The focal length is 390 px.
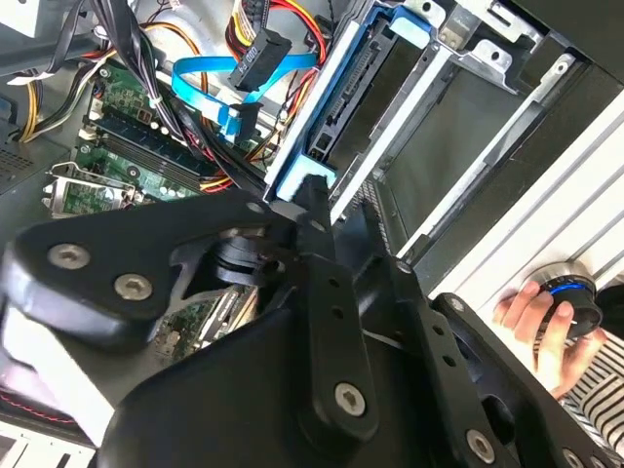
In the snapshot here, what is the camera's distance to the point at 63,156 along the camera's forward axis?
1.106 feet

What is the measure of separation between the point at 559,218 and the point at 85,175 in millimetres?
447

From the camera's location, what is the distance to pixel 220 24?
0.30 meters

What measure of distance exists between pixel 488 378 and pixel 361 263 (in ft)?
0.16

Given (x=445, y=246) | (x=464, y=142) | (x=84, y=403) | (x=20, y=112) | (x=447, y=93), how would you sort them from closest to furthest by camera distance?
1. (x=84, y=403)
2. (x=445, y=246)
3. (x=464, y=142)
4. (x=447, y=93)
5. (x=20, y=112)

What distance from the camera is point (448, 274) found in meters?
0.20

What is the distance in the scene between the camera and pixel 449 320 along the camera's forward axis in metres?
0.11

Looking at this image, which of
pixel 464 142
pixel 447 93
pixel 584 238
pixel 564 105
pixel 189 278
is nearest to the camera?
pixel 189 278

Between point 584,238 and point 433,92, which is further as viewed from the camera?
point 584,238

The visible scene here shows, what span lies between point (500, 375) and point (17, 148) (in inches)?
14.76

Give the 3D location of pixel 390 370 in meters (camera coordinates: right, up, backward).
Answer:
(0.017, -0.030, -0.083)

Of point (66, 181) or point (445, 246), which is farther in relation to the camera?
point (66, 181)

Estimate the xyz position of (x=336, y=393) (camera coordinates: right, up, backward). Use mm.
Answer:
(4, -26, -63)

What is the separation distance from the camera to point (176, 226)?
88 millimetres

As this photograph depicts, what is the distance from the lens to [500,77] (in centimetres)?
16.7

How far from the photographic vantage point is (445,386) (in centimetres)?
7.4

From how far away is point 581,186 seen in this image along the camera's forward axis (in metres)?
0.36

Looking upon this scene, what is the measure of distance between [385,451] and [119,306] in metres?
0.05

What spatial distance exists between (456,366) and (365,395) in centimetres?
2.8

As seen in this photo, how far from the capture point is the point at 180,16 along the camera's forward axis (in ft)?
0.96

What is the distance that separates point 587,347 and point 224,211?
0.45 metres

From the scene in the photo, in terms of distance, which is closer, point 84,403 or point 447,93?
point 84,403

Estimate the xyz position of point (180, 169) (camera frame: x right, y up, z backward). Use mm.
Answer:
(-111, 54, -333)
